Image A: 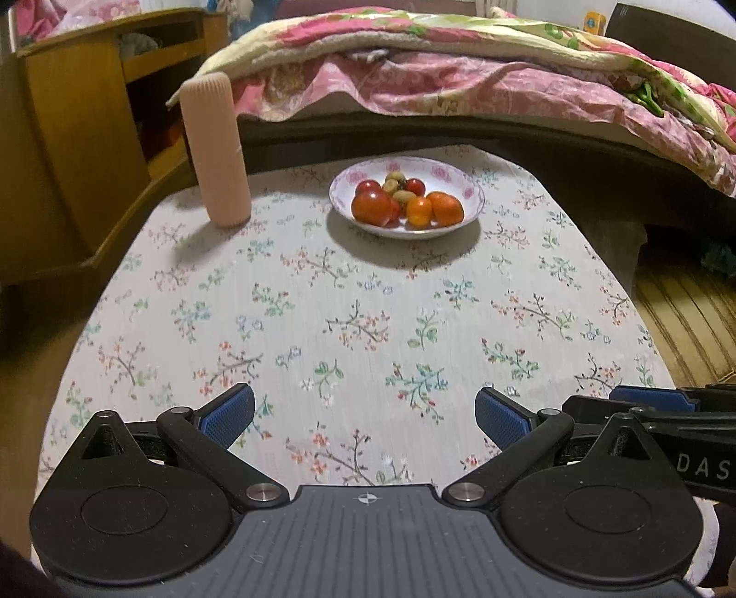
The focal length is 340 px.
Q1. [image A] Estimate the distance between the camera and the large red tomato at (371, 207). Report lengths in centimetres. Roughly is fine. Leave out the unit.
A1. 33

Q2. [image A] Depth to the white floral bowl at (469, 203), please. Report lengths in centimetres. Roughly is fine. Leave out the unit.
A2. 38

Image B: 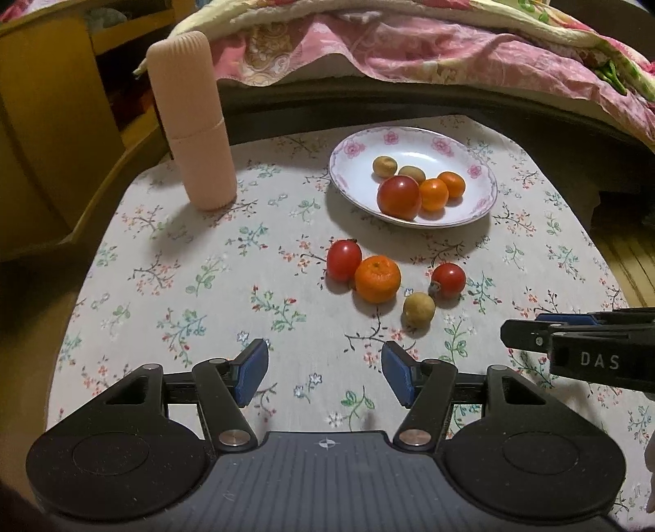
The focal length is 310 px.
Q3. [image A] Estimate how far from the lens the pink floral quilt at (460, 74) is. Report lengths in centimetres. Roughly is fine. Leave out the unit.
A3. 40

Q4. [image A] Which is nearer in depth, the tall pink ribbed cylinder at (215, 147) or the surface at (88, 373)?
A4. surface at (88, 373)

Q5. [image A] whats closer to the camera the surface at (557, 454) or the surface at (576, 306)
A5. surface at (557, 454)

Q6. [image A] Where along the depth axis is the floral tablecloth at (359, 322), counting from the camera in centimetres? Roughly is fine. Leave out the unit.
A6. 29

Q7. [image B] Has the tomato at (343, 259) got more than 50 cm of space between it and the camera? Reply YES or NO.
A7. NO

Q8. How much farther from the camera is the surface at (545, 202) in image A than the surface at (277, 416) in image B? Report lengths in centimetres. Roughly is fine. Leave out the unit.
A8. 23

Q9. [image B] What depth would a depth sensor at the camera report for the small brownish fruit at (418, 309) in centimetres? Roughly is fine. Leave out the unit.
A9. 21

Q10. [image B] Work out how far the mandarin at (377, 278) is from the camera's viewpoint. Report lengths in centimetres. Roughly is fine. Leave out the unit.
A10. 22

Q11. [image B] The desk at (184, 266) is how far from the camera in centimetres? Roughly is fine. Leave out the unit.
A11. 26

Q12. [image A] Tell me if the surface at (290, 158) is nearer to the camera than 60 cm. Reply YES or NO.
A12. YES

